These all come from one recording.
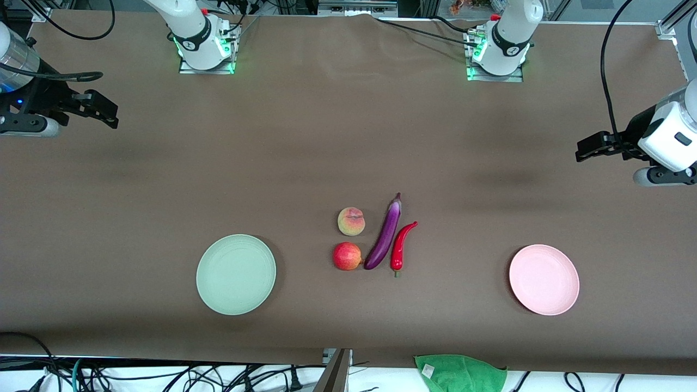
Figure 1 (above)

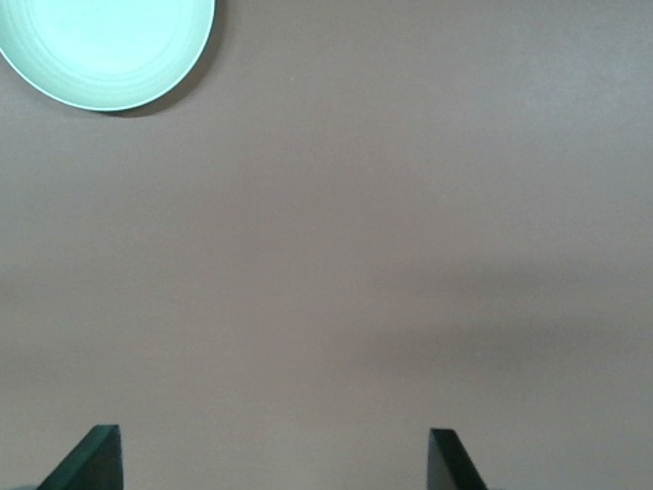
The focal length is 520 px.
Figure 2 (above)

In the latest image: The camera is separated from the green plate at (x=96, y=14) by 51.9 cm.
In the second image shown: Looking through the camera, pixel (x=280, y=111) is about 55.3 cm away.
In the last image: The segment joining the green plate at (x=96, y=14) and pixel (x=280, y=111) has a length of 20.8 cm.
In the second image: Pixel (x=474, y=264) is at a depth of 59.7 cm.
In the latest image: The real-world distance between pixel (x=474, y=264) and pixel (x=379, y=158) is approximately 16.4 cm.
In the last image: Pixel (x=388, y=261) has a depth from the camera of 59.0 cm.
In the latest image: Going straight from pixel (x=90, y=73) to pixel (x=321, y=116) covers 24.1 cm.
